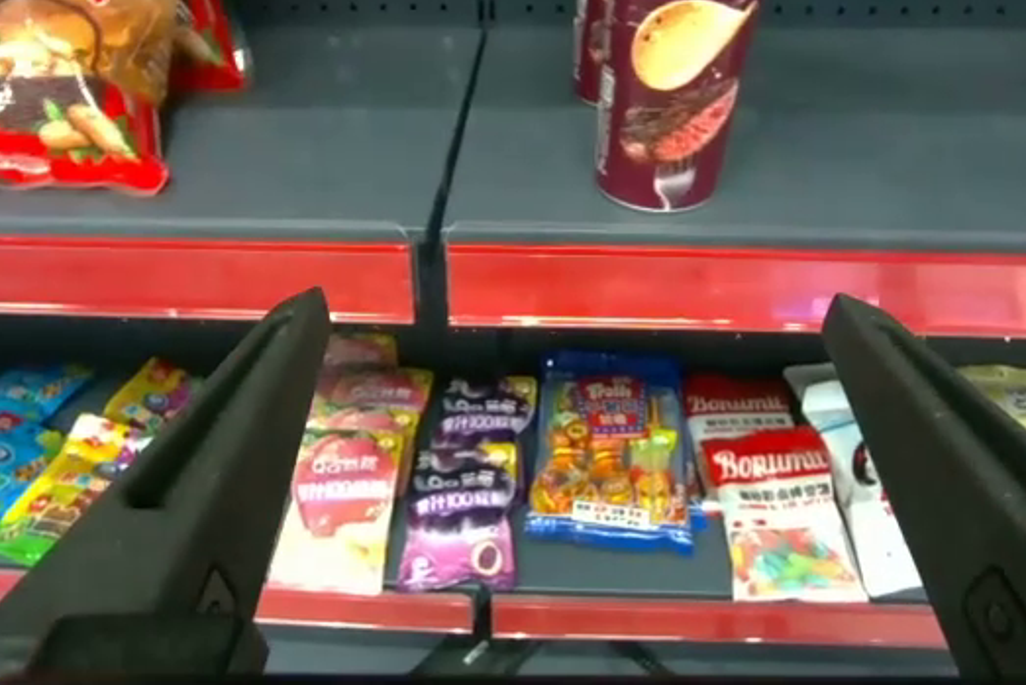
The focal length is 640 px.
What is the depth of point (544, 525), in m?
0.623
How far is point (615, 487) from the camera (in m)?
0.642
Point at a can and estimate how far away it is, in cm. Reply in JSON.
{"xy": [679, 18], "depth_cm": 26.3}
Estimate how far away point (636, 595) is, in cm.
59.9
